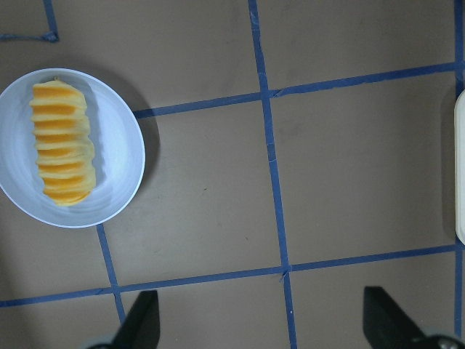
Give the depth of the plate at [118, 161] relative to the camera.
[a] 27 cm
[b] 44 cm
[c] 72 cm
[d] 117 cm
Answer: b
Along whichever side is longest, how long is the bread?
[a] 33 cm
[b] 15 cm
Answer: b
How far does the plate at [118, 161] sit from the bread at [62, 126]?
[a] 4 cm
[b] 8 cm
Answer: b
